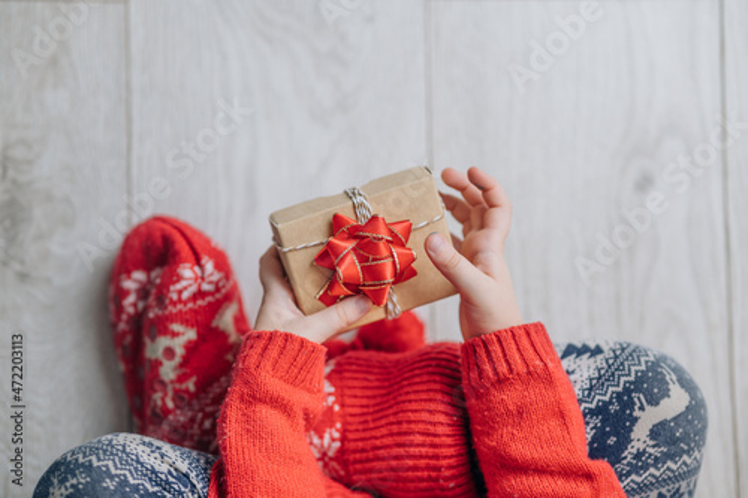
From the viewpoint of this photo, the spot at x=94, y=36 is 81.0 centimetres away.
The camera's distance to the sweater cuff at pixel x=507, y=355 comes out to 67.6 centimetres.
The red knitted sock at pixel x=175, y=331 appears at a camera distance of 75.3 centimetres.
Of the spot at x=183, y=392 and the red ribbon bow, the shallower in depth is the red ribbon bow.
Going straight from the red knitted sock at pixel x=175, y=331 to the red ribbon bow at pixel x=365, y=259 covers 20.8 centimetres.
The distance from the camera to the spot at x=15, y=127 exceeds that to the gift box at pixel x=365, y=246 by 17.8 centimetres.
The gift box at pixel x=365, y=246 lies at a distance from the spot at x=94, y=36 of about 35.9 centimetres.
